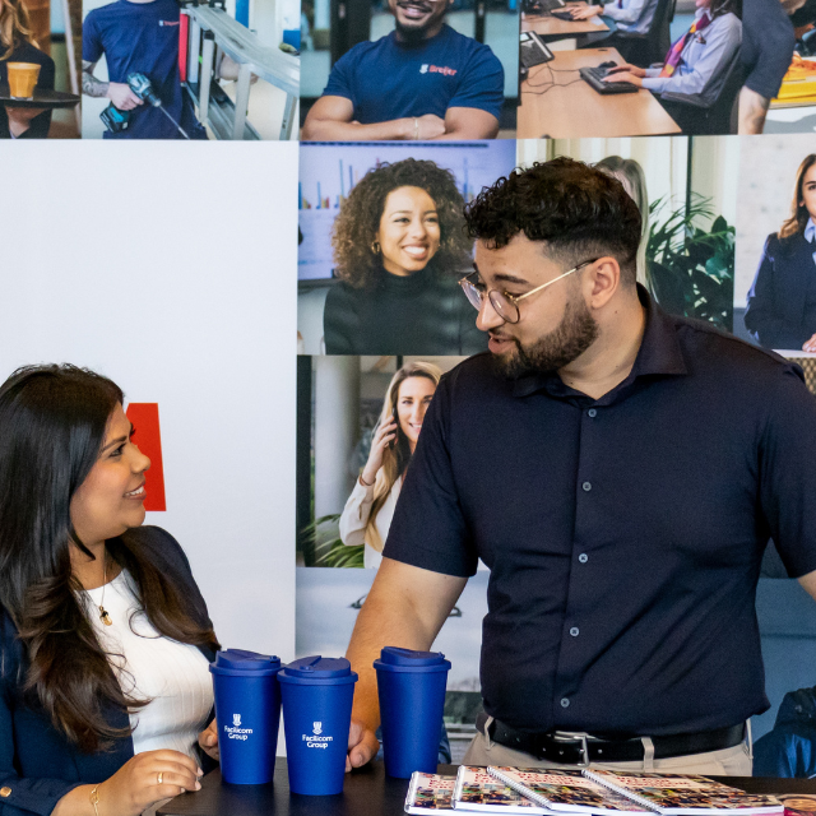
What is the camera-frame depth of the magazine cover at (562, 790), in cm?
150.2
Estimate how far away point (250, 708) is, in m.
1.644
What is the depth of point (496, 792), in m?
1.480
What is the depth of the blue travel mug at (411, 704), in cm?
166.8
